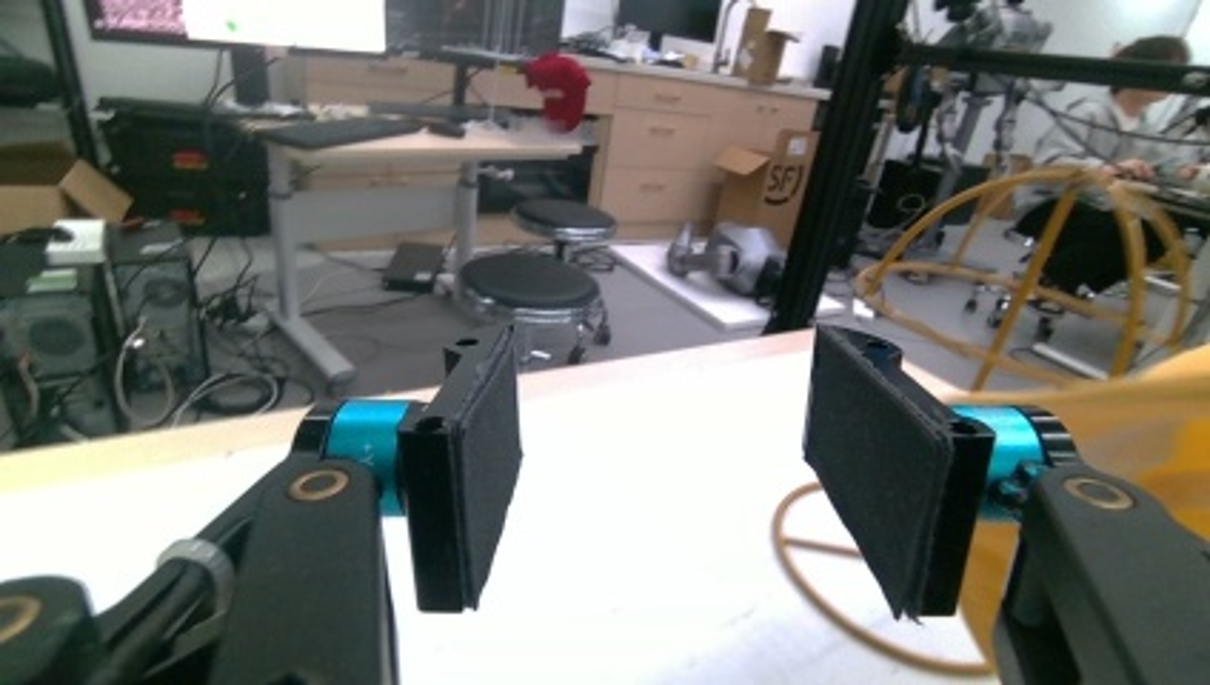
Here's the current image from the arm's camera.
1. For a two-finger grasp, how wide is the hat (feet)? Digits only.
0.4
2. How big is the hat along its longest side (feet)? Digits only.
0.7
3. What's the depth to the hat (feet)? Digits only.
5.5
